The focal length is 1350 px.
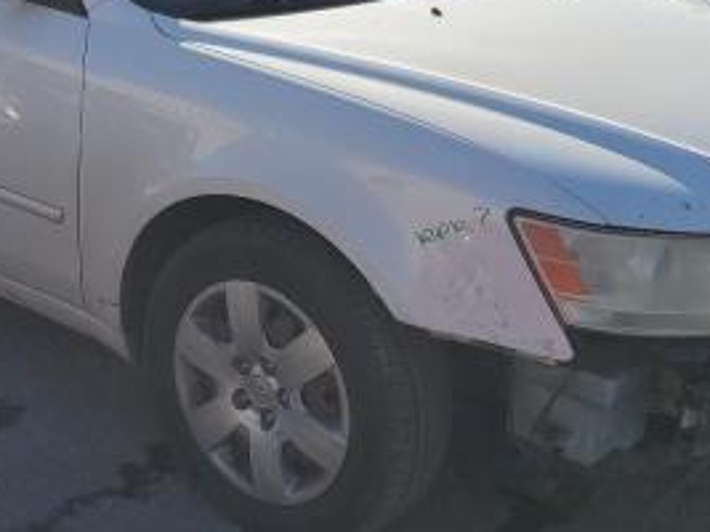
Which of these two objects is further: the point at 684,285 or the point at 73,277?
the point at 73,277

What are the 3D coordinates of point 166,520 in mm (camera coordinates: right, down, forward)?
(-440, 588, 3164)

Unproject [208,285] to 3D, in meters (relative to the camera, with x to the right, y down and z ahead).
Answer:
(-0.32, 0.04, 2.96)

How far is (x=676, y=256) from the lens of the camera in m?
2.60

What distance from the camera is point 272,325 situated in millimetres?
2916

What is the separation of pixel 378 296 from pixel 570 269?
0.38m

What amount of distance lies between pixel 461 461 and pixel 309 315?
449 mm

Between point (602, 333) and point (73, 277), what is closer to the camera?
point (602, 333)

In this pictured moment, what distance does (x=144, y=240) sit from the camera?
3086mm

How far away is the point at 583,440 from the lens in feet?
8.76

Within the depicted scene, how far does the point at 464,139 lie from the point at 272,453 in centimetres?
85

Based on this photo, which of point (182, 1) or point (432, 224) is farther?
point (182, 1)

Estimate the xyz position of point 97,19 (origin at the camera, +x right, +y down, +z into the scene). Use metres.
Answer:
(-0.60, -0.57, 3.07)

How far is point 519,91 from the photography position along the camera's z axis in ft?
9.35

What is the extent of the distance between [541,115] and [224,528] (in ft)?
3.90

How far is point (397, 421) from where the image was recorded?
2.76 m

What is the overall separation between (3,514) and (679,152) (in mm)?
1706

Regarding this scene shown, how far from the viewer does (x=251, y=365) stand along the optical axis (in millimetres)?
2971

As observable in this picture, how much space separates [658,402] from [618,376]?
0.12 metres

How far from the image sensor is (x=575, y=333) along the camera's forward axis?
8.43ft

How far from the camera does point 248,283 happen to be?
9.45 feet
